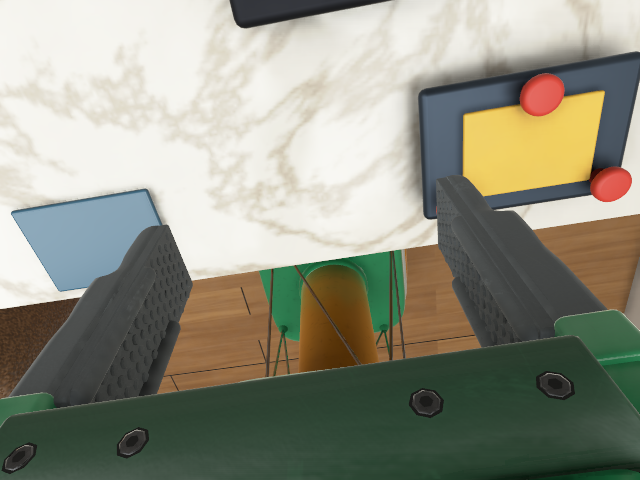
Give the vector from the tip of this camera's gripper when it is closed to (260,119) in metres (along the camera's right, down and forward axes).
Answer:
(-0.044, -0.097, 0.188)

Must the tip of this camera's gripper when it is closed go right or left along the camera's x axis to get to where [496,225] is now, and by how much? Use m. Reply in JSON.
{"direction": "right", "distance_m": 0.052}

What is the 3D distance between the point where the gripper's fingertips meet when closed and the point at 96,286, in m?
0.070

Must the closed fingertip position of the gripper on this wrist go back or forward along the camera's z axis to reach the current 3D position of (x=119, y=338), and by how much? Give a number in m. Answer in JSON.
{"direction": "back", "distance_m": 0.051}

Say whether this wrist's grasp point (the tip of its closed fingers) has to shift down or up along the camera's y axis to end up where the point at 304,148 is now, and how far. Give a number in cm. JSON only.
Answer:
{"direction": "up", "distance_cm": 7.6}

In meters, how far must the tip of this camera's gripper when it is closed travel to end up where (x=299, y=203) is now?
0.230

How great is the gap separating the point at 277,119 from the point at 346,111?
57 millimetres

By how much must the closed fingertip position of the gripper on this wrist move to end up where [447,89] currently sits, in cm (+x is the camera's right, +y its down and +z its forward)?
(9.7, -10.7, 14.8)

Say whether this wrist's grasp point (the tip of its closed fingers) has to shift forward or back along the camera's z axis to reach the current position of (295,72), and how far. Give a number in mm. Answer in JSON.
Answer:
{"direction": "forward", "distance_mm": 170}

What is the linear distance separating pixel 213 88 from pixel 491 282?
0.963 ft

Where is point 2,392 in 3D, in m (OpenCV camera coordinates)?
(-0.810, 0.389, 1.064)

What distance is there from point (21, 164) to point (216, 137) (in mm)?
171

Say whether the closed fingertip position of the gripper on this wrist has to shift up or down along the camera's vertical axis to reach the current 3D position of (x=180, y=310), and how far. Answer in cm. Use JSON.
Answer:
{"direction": "down", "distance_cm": 2.7}

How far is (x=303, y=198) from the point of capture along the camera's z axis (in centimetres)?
37.8

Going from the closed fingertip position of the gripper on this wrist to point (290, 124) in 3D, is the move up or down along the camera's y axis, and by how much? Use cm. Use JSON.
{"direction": "up", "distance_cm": 9.3}

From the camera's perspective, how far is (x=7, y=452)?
0.064m

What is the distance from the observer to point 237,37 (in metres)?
0.310

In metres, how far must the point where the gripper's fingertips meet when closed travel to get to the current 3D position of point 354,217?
0.239

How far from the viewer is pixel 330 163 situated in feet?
1.187

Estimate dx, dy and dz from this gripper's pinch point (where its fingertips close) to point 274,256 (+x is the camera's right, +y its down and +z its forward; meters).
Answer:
(-0.040, 0.018, 0.257)
